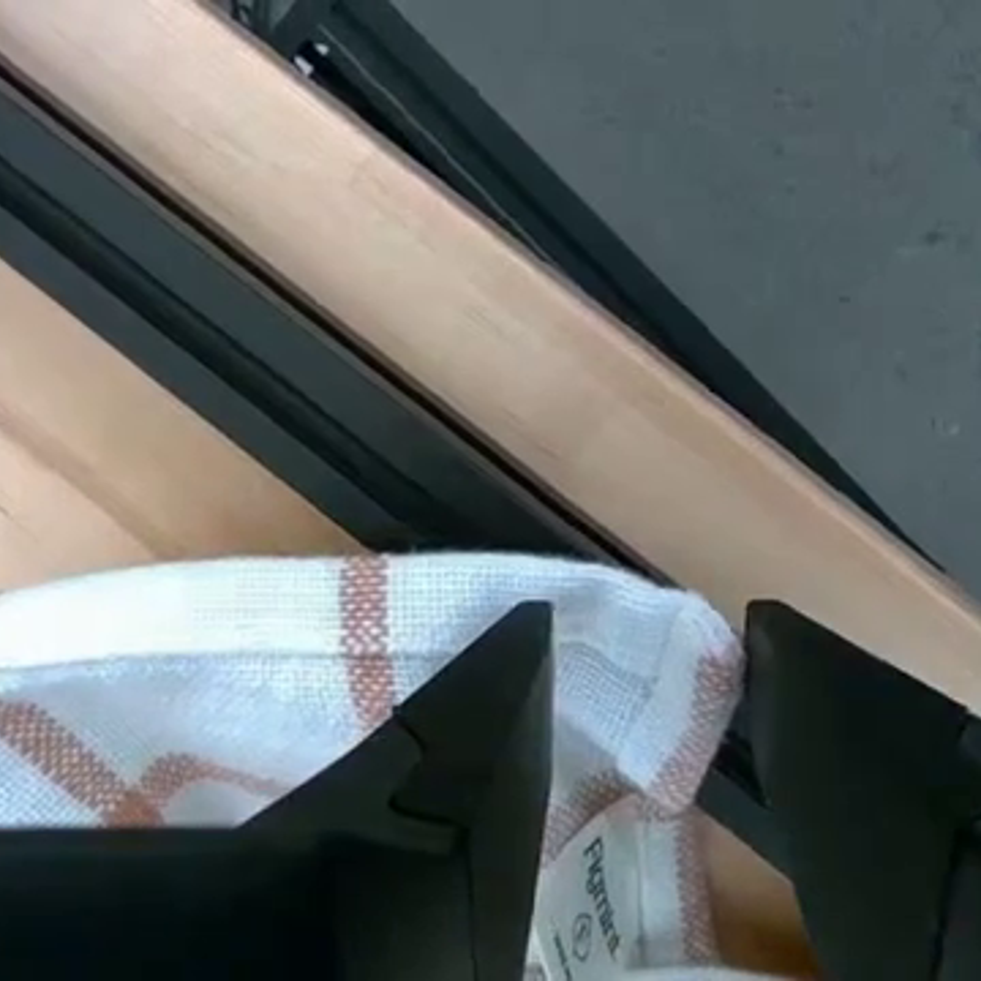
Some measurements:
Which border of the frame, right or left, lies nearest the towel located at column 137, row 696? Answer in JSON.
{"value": "left"}
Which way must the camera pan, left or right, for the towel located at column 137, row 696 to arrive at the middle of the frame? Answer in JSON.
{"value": "left"}
